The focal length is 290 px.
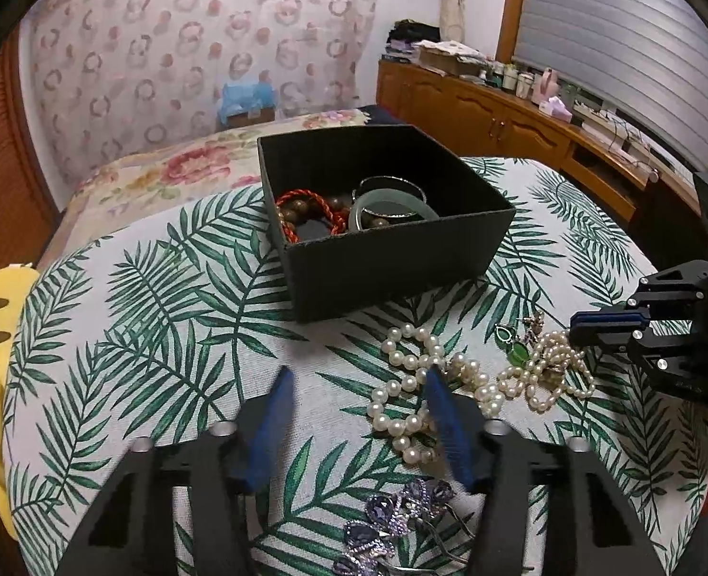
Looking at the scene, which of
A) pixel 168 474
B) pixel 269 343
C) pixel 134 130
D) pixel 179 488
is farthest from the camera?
pixel 134 130

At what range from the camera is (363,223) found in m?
0.19

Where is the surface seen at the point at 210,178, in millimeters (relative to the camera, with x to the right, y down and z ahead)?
(-455, -350, 806)

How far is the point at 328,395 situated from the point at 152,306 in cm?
12.5

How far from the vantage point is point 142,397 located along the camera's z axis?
0.12 metres

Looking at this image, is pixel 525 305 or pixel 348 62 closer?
pixel 525 305

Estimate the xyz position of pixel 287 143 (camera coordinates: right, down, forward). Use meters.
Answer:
(-0.048, -0.105, 0.192)

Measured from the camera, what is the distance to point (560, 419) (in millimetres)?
122

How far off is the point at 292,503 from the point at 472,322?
0.445ft

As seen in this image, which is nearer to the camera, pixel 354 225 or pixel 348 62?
pixel 354 225

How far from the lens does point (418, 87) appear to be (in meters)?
1.52

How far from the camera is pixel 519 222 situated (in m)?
0.24

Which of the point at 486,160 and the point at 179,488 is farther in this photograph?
the point at 486,160

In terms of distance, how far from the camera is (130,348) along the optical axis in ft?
0.44

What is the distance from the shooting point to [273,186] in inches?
8.20

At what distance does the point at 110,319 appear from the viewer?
0.14 m

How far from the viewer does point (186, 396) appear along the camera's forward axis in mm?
123

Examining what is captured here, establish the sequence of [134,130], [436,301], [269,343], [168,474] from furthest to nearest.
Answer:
[134,130] → [436,301] → [269,343] → [168,474]

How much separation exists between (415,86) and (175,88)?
5.002ft

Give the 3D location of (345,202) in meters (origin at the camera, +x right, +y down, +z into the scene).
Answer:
(-0.007, -0.069, 0.229)

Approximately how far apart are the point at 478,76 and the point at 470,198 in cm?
174.5

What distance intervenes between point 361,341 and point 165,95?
200.8 cm

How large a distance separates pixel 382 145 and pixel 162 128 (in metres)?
1.93
